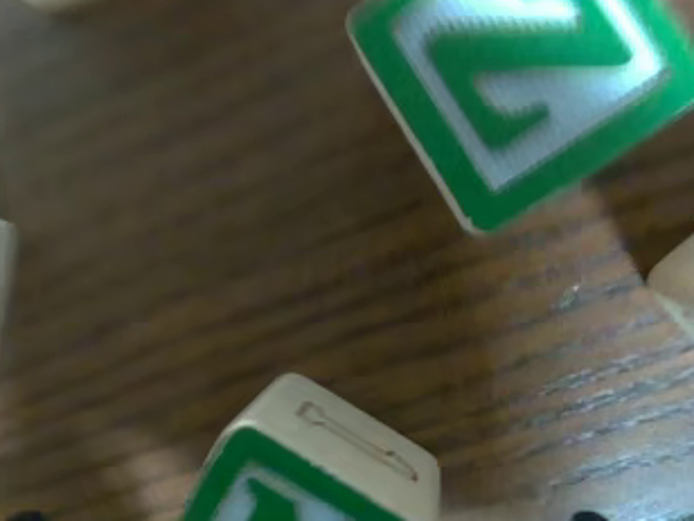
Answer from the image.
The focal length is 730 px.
- the spot at pixel 199,192 depth (from camera): 0.120 metres
- camera-to-spot at pixel 149,174 distance: 0.120 metres
- the spot at pixel 517,276 z distance from camera: 0.114 metres
- depth reading for the spot at pixel 681,177: 0.111 metres
- the spot at pixel 208,449 depth: 0.121 metres
- the spot at pixel 686,440 distance from the spot at pixel 208,449: 0.075 metres
- sensor-to-spot at pixel 686,440 distance: 0.112 metres
- depth of the spot at pixel 600,467: 0.114 metres
